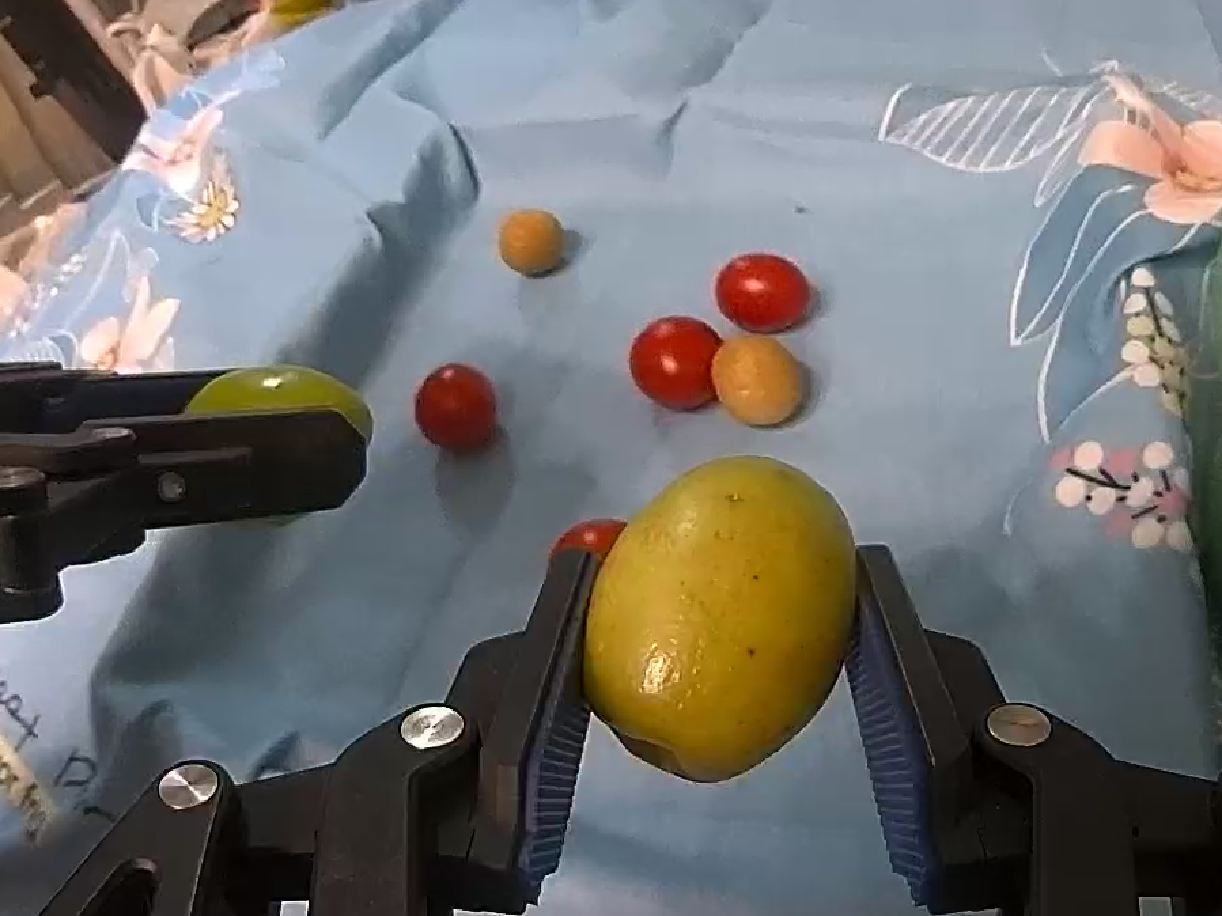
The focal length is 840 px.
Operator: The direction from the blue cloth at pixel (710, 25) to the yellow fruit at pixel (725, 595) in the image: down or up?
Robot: down
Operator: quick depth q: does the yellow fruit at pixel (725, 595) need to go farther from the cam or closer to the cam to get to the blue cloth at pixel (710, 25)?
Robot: farther
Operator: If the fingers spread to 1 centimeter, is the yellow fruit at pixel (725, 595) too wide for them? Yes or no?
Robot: yes
